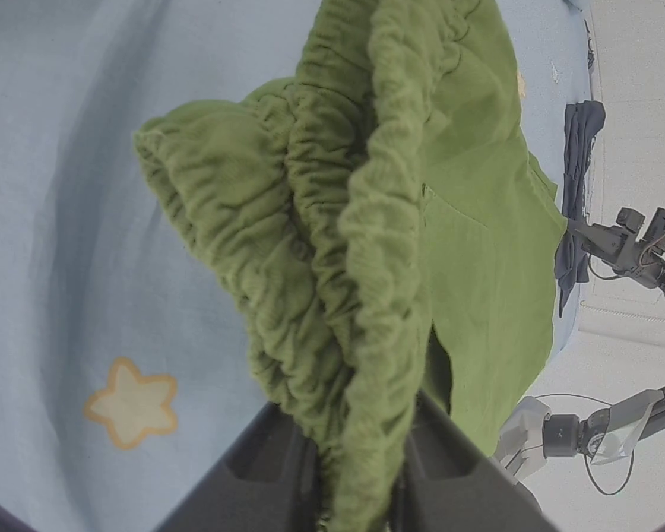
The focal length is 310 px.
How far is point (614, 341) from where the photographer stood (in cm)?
69.4

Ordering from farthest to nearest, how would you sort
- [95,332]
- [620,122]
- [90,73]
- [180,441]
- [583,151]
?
[620,122]
[583,151]
[180,441]
[95,332]
[90,73]

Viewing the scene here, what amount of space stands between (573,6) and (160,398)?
113.9 cm

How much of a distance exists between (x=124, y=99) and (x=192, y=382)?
0.102 m

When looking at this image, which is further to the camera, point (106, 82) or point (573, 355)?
point (573, 355)

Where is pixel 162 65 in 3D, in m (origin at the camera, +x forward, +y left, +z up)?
(0.079, 0.057, 0.063)

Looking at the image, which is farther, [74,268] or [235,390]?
[235,390]

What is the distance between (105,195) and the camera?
81mm

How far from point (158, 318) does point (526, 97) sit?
41.6 cm

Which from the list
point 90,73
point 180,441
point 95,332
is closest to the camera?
point 90,73

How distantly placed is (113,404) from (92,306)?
0.037 metres

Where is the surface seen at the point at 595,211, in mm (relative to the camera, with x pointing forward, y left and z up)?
(746, -810, 131)

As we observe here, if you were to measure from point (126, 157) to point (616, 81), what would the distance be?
127.3cm

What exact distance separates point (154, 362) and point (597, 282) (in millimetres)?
1065

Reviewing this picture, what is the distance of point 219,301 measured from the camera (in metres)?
0.114

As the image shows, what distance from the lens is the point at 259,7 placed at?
3.61 inches

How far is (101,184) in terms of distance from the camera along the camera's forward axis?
0.259 feet

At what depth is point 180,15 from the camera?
0.250 ft

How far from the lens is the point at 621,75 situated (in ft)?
2.059

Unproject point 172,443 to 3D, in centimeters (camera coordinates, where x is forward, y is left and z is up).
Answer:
(11.1, 6.4, -7.3)

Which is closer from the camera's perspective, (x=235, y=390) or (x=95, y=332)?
(x=95, y=332)

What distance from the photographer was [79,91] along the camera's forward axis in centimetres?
6.6

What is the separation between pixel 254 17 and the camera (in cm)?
9.2
